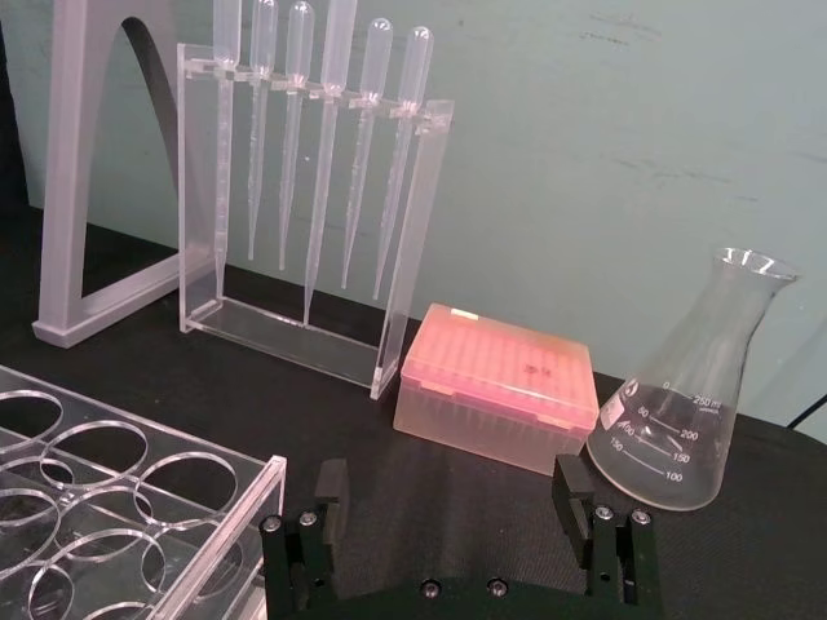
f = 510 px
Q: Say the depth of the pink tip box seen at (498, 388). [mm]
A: Roughly 293 millimetres
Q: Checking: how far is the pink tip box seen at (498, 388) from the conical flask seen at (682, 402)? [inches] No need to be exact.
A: Roughly 4 inches
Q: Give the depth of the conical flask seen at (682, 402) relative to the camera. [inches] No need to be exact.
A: Roughly 11 inches
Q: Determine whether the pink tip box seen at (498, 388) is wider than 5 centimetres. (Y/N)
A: Y
